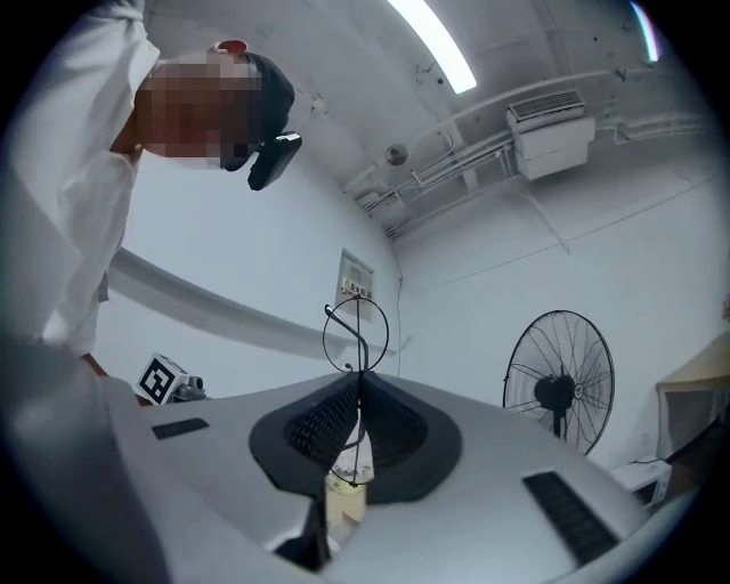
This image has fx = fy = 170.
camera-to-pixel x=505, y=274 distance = 135cm
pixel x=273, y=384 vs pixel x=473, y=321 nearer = pixel x=273, y=384
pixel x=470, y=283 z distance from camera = 155cm
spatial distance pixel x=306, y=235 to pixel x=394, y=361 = 142cm
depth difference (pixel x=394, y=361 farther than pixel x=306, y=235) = 46cm
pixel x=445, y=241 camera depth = 191cm
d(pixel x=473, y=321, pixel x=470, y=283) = 38cm
